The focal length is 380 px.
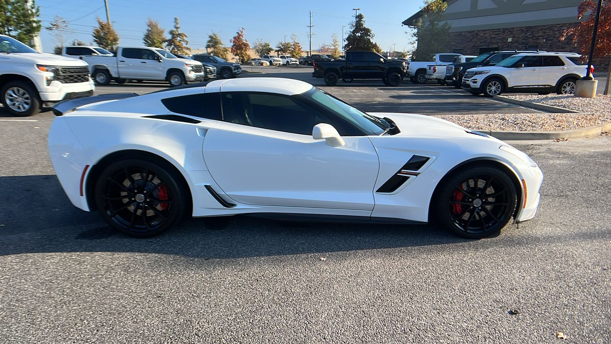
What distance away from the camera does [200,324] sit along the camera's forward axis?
2330mm

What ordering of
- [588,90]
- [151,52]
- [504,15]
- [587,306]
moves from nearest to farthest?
1. [587,306]
2. [588,90]
3. [151,52]
4. [504,15]

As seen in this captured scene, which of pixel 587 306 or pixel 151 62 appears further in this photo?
pixel 151 62

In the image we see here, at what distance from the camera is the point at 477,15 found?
35.2 meters

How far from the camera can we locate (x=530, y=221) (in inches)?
150

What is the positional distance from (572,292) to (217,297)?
2.50 metres

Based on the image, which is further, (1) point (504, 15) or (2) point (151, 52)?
(1) point (504, 15)

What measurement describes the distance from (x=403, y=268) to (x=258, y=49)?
7462 cm

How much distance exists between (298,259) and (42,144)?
19.3 ft

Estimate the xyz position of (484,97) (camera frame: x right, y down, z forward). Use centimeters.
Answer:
(714, -298, 1507)

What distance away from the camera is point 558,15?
99.6 ft

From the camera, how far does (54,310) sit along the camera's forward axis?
2.44 m

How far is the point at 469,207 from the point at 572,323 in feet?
4.01

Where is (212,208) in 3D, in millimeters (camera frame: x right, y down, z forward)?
(-830, 322, 3373)

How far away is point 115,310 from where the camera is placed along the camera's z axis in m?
2.45

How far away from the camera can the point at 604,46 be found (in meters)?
12.9

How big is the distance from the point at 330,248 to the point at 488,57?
18677mm

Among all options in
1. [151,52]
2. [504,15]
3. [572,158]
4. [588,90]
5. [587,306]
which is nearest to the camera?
[587,306]

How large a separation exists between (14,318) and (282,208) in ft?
6.53

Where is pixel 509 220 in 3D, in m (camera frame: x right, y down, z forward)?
(1.87, 0.44, 3.46)

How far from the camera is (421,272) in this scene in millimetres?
2908

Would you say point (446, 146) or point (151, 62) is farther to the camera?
point (151, 62)

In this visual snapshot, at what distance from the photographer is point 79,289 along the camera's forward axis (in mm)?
2666
